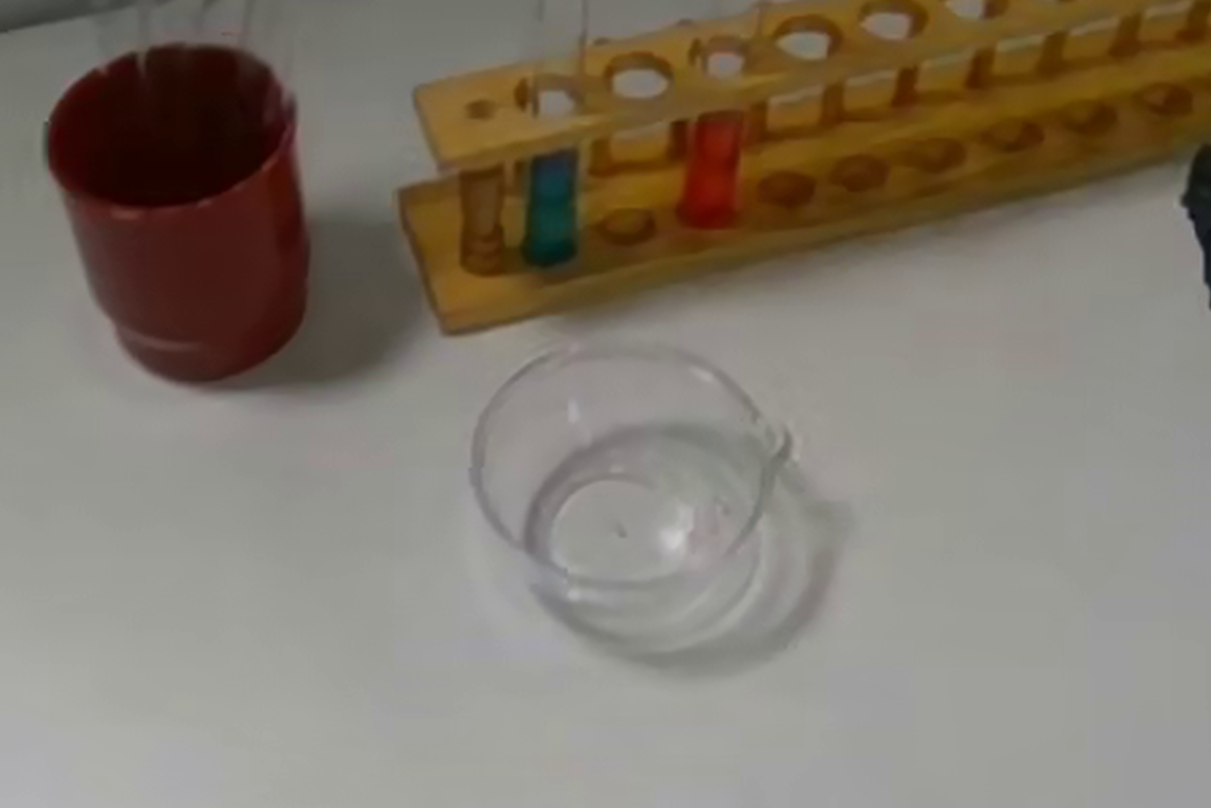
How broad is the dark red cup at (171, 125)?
Approximately 7.3 cm
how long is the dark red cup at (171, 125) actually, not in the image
Approximately 11.0 cm
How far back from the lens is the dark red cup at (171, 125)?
Approximately 59.0 cm
